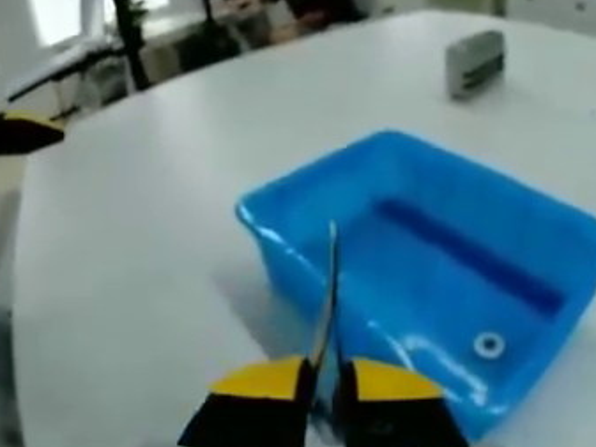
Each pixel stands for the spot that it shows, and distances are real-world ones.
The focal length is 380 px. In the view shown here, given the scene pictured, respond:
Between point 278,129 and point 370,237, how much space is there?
20.9 centimetres

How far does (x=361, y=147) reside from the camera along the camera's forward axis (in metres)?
0.237

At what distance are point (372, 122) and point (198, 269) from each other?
0.241m

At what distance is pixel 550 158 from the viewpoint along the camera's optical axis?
27.4 cm

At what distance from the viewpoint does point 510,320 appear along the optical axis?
16.8 cm

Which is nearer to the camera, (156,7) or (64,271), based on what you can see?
(64,271)

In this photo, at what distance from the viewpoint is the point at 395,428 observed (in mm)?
69

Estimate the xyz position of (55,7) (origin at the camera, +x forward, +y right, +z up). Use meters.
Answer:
(2.718, -2.514, 2.045)

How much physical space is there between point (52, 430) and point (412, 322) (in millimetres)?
211

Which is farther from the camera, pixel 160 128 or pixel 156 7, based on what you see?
pixel 156 7

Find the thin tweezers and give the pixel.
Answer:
[333, 280]

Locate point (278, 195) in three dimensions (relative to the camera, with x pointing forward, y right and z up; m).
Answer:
(0.215, -0.011, 0.016)

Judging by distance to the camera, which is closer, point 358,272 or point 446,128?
point 358,272

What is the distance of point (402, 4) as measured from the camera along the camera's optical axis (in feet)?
9.087

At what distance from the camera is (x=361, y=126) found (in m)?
0.380

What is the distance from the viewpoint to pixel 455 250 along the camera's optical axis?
214mm

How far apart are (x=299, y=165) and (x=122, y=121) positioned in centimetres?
37.3

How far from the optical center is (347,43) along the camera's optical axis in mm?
700
